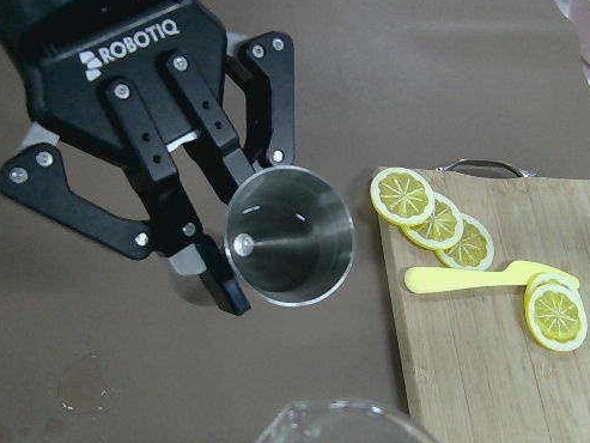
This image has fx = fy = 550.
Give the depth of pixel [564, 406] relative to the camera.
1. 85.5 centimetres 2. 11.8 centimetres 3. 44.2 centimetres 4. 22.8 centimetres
3. 44.2 centimetres
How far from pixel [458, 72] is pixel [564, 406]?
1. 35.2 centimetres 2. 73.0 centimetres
1. 35.2 centimetres
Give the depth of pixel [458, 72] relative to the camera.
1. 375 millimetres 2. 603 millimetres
2. 603 millimetres
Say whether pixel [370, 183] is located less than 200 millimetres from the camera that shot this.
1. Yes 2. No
2. No
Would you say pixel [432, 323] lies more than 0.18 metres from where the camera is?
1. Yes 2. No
1. Yes
